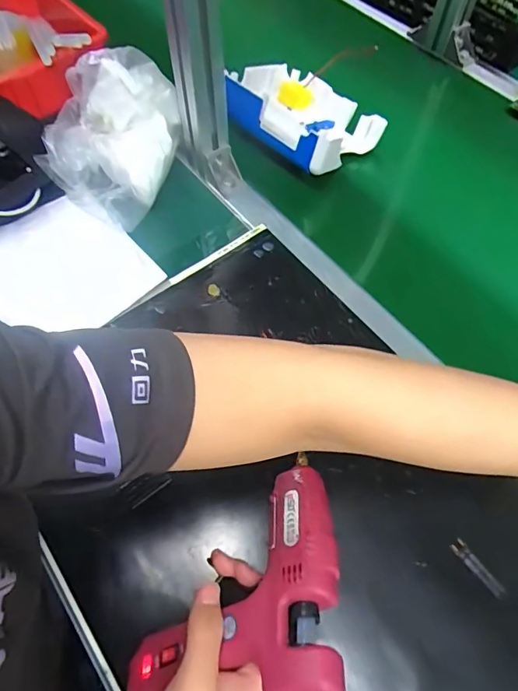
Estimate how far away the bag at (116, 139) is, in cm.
54.0
